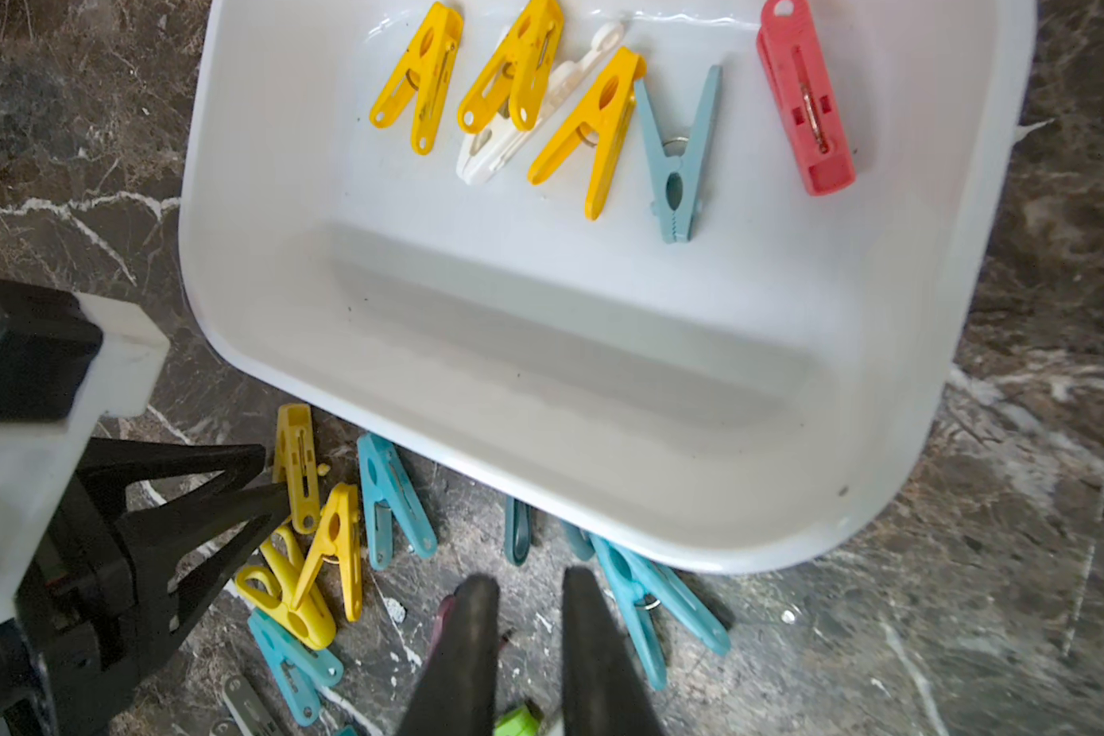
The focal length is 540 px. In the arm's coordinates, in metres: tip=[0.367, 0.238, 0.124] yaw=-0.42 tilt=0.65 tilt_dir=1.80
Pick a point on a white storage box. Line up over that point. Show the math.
White storage box: at (696, 393)
Where the gripper would land: (604, 516)
Offset right in the picture ≈ 0.015 m
Offset up in the picture ≈ 0.023 m
Picture right, in the arm's axes = (cos(yaw), sin(yaw)) = (cos(-0.42), sin(-0.42)) = (0.913, -0.408)
Picture up, in the arm's axes = (-sin(yaw), cos(yaw)) = (0.408, 0.913)
Move = offset right × picture right + offset up × picture up = 0.015 × (0.913, -0.408) + 0.023 × (0.408, 0.913) = (0.023, 0.015) m
Goal = tip + move = (0.367, 0.238) + (0.023, 0.015) = (0.390, 0.253) m
Length of the move = √(0.023² + 0.015²) = 0.027 m
Already lined up (within 0.02 m)? 0.027 ≥ 0.02, so no
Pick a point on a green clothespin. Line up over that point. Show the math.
Green clothespin: at (516, 731)
Where the gripper would land: (604, 516)
Offset right in the picture ≈ -0.054 m
Offset up in the picture ≈ -0.105 m
Picture right, in the arm's axes = (cos(yaw), sin(yaw)) = (cos(-0.42), sin(-0.42)) = (0.913, -0.408)
Picture up, in the arm's axes = (-sin(yaw), cos(yaw)) = (0.408, 0.913)
Move = offset right × picture right + offset up × picture up = -0.054 × (0.913, -0.408) + (-0.105) × (0.408, 0.913) = (-0.092, -0.074) m
Goal = tip + move = (0.367, 0.238) + (-0.092, -0.074) = (0.275, 0.164) m
Length of the move = √((-0.092)² + (-0.074)²) = 0.118 m
Already lined up (within 0.02 m)? 0.118 ≥ 0.02, so no
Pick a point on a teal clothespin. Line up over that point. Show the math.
Teal clothespin: at (383, 476)
Where the gripper would land: (604, 516)
Offset right in the picture ≈ -0.115 m
Offset up in the picture ≈ -0.017 m (as if seen from straight overhead; perspective puts the point's pixel above the landing spot)
Picture right, in the arm's axes = (cos(yaw), sin(yaw)) = (cos(-0.42), sin(-0.42)) = (0.913, -0.408)
Picture up, in the arm's axes = (-sin(yaw), cos(yaw)) = (0.408, 0.913)
Move = offset right × picture right + offset up × picture up = -0.115 × (0.913, -0.408) + (-0.017) × (0.408, 0.913) = (-0.112, 0.031) m
Goal = tip + move = (0.367, 0.238) + (-0.112, 0.031) = (0.255, 0.269) m
Length of the move = √((-0.112)² + 0.031²) = 0.116 m
Already lined up (within 0.02 m)? 0.116 ≥ 0.02, so no
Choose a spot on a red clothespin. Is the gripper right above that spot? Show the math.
Red clothespin: at (792, 56)
Where the gripper would land: (604, 516)
Offset right in the picture ≈ 0.046 m
Offset up in the picture ≈ 0.118 m
Picture right, in the arm's axes = (cos(yaw), sin(yaw)) = (cos(-0.42), sin(-0.42)) = (0.913, -0.408)
Picture up, in the arm's axes = (-sin(yaw), cos(yaw)) = (0.408, 0.913)
Move = offset right × picture right + offset up × picture up = 0.046 × (0.913, -0.408) + 0.118 × (0.408, 0.913) = (0.090, 0.089) m
Goal = tip + move = (0.367, 0.238) + (0.090, 0.089) = (0.457, 0.327) m
Length of the move = √(0.090² + 0.089²) = 0.127 m
Lined up (within 0.02 m)? 0.127 ≥ 0.02, so no
